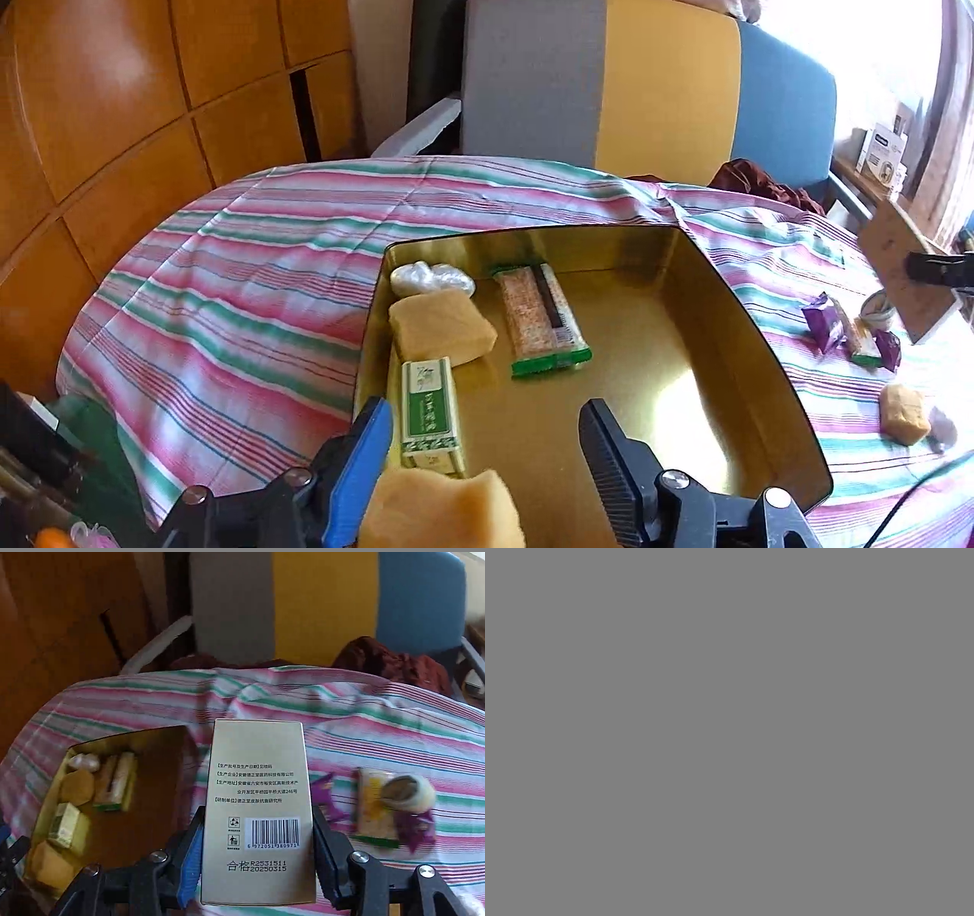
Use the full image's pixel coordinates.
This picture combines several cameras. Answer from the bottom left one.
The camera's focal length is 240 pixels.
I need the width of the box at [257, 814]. Probably around 4.9 cm.
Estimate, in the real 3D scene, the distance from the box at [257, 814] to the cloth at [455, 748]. ~40.3 cm
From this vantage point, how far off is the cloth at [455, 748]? 30.8 cm, roughly.
